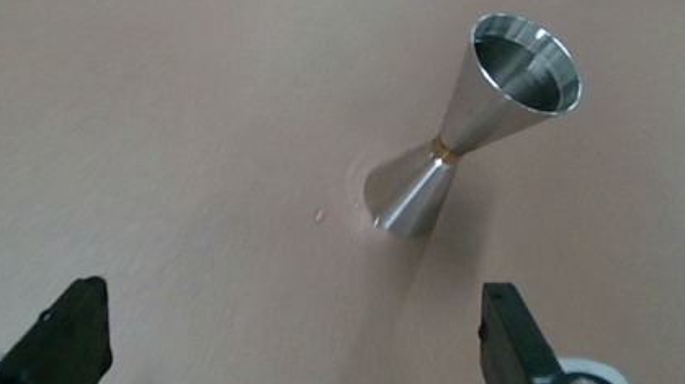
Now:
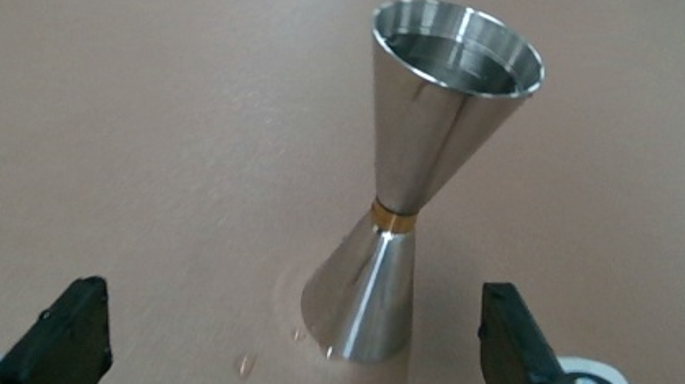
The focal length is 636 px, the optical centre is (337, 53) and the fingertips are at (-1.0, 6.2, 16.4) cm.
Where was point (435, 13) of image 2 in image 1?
[520, 27]
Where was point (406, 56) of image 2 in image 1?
[486, 53]
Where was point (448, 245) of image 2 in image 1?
[481, 173]
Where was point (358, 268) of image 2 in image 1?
[411, 175]
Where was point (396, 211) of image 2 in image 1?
[449, 149]
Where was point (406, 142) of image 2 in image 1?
[469, 113]
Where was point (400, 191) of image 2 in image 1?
[456, 140]
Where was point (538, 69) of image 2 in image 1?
[577, 94]
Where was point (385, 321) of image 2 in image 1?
[419, 212]
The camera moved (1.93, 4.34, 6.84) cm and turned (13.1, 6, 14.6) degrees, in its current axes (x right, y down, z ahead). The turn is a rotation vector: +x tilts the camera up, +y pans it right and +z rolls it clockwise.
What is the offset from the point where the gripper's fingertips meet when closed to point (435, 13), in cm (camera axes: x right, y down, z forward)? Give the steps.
Match in image 1: (520, 27)
Lens distortion: small
With the camera's turn undone = (520, 27) rotated by (-13.1, -6, -14.6) degrees = (458, 135)
Disparity in y = 135 - 13 = 122 px
Pixels from centre = 135 - 53 = 82 px
Depth = (focal length × move down - pixels from centre × move ahead) / disparity = (636 × 4.34 - 82 × 6.84) / 122 = (2760.24 - 560.88) / 122 = 2199.36 / 122 = 18.0 cm
Right of the camera = (x - centre x) × depth / focal length = (435 - 337) × 18.0 / 636 = 2.8 cm
Down from the camera = (y - centre y) × depth / focal length = (13 - 53) × 18.0 / 636 = -1.1 cm
From the fingertips = (right, down, depth) - fingertips = (2.8, -1.1, 18.0) - (-1.0, 6.2, 16.4) = (3.8, -7.3, 1.6) cm
Between the fingers? no
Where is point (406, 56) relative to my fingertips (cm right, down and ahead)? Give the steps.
Match in image 1: (486, 53)
Lens distortion: small
With the camera's turn undone = (486, 53) rotated by (-13.1, -6, -14.6) degrees = (434, 168)
Disparity in y = 168 - 56 = 112 px
Pixels from centre = 168 - 53 = 115 px
Depth = (focal length × move down - pixels from centre × move ahead) / disparity = (636 × 4.34 - 115 × 6.84) / 112 = (2760.24 - 786.6) / 112 = 1973.64 / 112 = 17.6 cm
Right of the camera = (x - centre x) × depth / focal length = (406 - 337) × 17.6 / 636 = 1.9 cm
Down from the camera = (y - centre y) × depth / focal length = (56 - 53) × 17.6 / 636 = 0.1 cm
From the fingertips = (right, down, depth) - fingertips = (1.9, 0.1, 17.6) - (-1.0, 6.2, 16.4) = (2.9, -6.1, 1.2) cm
Between the fingers? no
